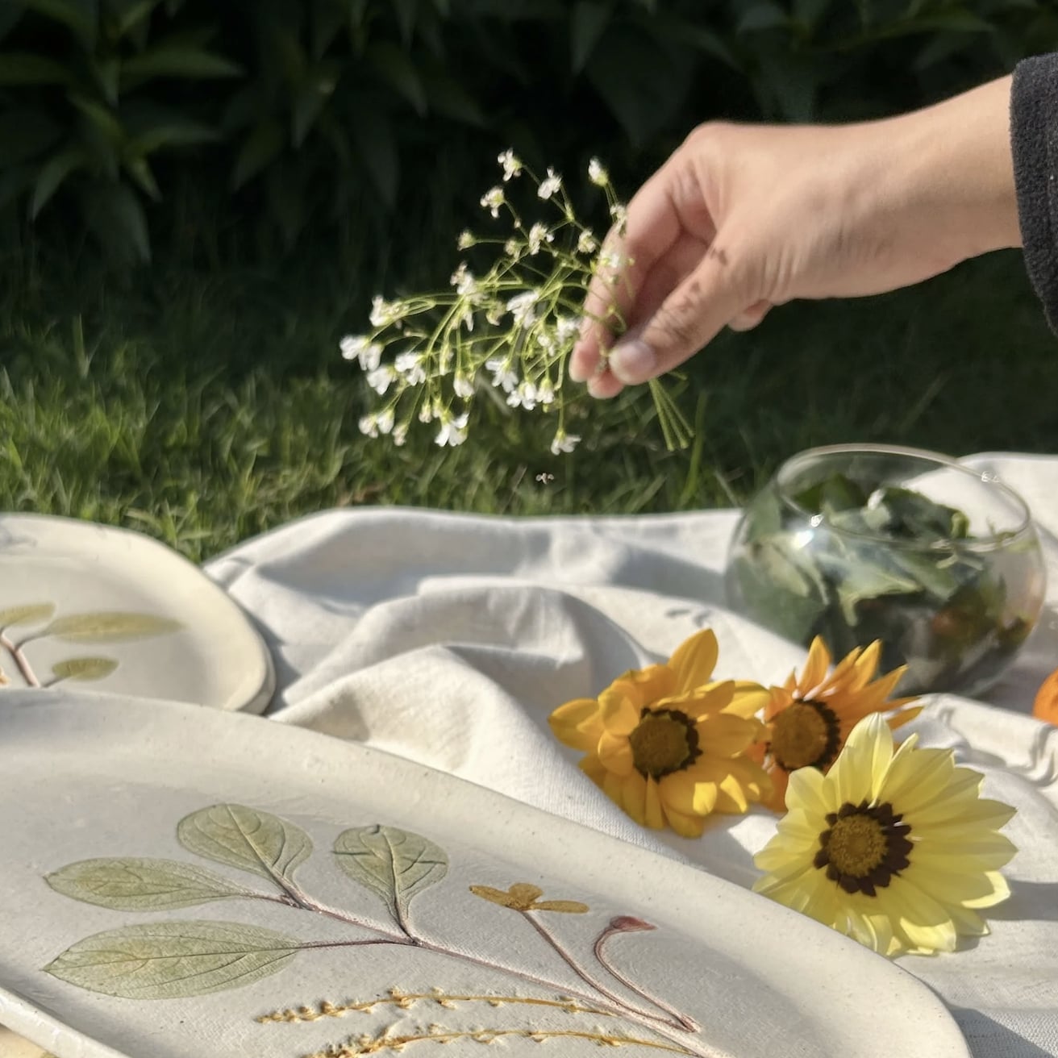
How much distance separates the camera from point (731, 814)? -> Its depth is about 837 millimetres.
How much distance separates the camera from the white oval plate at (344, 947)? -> Its depth is about 706 millimetres.
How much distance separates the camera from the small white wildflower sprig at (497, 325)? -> Its depth is about 945 millimetres.
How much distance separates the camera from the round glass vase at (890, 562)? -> Its depth is about 887 millimetres.
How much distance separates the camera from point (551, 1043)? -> Its depth is about 674 millimetres.
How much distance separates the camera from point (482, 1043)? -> Its depth is about 673 millimetres.
